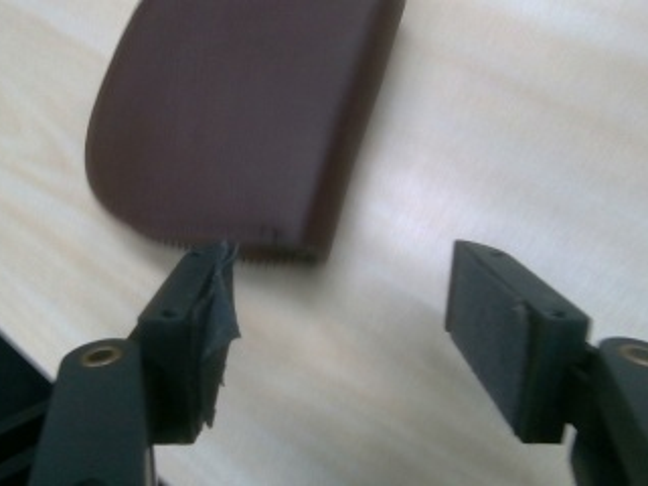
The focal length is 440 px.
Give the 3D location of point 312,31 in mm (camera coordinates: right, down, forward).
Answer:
(-4, -67, 140)

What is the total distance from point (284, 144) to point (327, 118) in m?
0.01

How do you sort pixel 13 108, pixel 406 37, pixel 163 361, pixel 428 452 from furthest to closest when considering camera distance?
pixel 13 108 → pixel 406 37 → pixel 428 452 → pixel 163 361

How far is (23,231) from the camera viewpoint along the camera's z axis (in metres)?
0.16

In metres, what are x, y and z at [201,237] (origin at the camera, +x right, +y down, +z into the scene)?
(-0.037, -0.002, 0.131)

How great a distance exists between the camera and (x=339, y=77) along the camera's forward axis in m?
0.13

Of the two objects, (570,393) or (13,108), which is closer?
(570,393)

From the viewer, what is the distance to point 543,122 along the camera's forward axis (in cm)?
14.3

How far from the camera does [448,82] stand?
0.15 m

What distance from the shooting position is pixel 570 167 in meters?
0.14

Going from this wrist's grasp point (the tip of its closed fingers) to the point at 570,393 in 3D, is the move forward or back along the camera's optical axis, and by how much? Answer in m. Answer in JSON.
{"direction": "back", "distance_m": 0.041}

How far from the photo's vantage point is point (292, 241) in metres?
0.12

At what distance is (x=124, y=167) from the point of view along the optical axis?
145 millimetres

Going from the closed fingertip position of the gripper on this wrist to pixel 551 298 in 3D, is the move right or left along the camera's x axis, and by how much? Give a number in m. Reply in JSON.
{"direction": "right", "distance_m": 0.035}

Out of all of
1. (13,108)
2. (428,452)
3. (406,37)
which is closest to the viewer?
(428,452)

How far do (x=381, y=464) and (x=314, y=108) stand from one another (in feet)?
0.35

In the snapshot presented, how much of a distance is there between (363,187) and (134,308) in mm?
89

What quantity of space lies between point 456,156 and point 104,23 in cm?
15.7

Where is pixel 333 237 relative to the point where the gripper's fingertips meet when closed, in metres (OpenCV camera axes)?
(0.000, -0.008, 0.021)

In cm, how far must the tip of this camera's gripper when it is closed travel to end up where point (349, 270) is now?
3.0

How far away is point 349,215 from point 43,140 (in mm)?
129

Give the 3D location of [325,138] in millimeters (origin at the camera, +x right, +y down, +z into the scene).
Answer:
(0, -31, 130)

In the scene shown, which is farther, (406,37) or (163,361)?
(406,37)

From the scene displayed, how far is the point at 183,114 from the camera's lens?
14.3cm

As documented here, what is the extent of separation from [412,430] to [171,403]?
0.08 metres

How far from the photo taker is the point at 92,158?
15.1 cm

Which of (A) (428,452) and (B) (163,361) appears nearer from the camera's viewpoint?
(B) (163,361)
